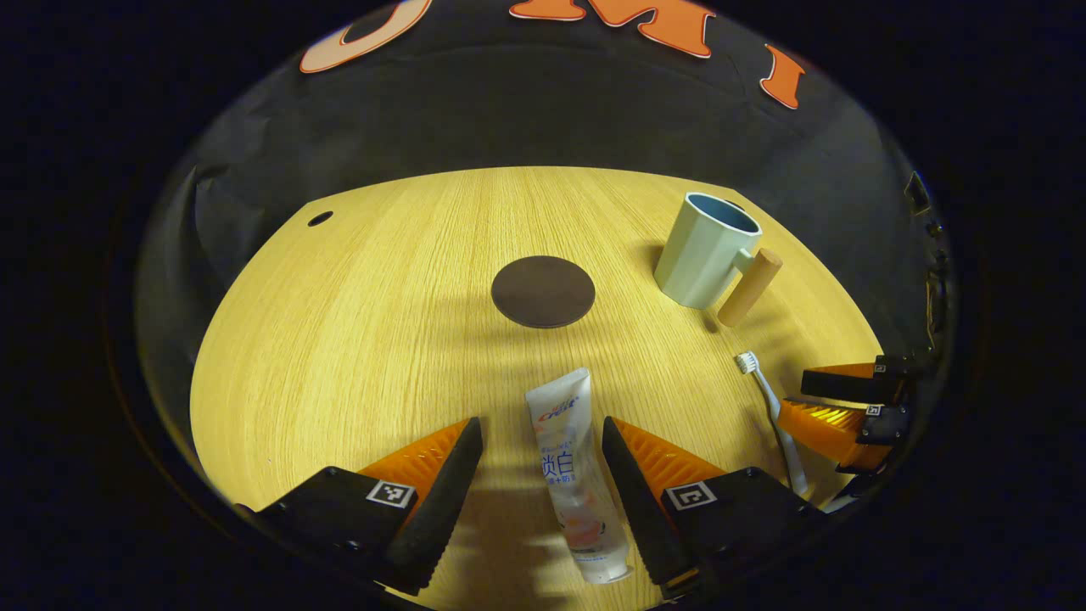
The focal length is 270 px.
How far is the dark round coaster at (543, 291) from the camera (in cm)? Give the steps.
Actual span ≈ 8.6 cm
Edges: (490, 292), (595, 292)
Apparent span = 595 − 490 = 105 px
Distance from the camera = focal length × actual span / apparent span = 270 × 8.6 / 105 = 22.1 cm
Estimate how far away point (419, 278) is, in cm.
22.5
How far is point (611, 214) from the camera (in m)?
0.317
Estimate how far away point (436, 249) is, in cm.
25.5
